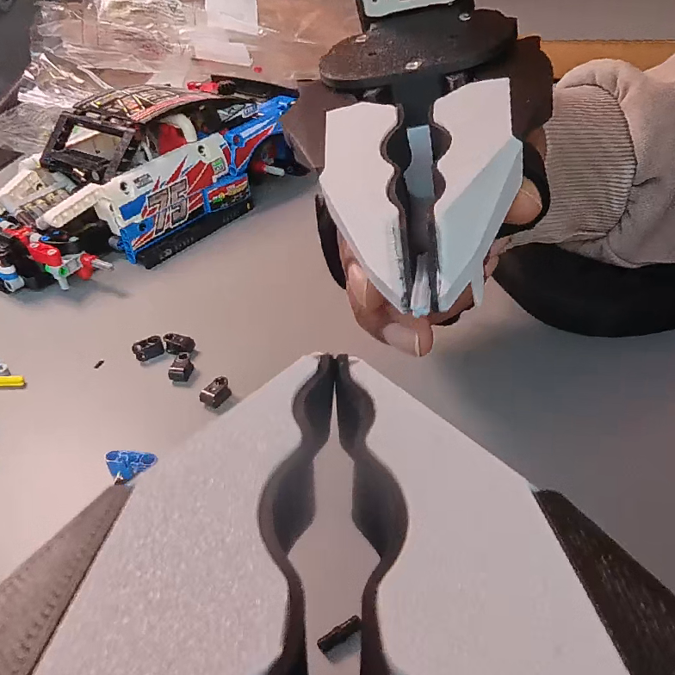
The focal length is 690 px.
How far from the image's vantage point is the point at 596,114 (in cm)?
32.6

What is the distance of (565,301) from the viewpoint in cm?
34.9

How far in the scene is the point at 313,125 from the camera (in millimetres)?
253

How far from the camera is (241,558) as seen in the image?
8.2 centimetres

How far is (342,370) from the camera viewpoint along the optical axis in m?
0.13

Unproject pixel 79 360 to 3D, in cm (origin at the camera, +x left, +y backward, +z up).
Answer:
(13.3, -35.9, -1.4)

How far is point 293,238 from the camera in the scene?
45.4 cm

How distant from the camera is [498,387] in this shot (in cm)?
32.0

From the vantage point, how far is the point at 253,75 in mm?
570

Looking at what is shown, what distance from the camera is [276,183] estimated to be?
20.68 inches
